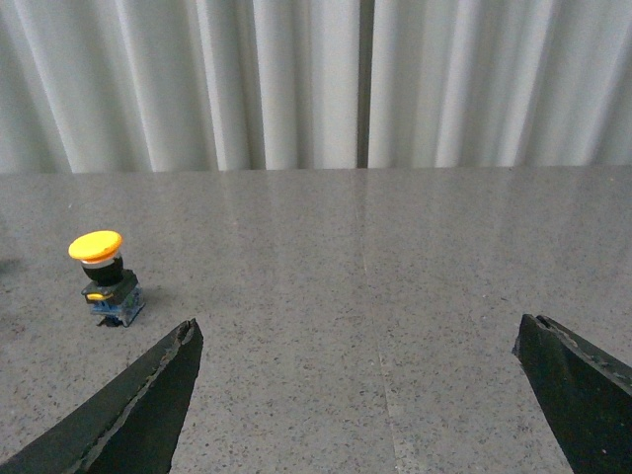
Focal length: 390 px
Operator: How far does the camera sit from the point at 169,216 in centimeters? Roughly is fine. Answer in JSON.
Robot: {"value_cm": 52}
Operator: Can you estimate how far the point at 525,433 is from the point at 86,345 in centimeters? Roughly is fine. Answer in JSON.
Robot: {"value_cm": 33}
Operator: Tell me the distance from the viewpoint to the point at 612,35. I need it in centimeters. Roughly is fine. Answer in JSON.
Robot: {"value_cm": 58}
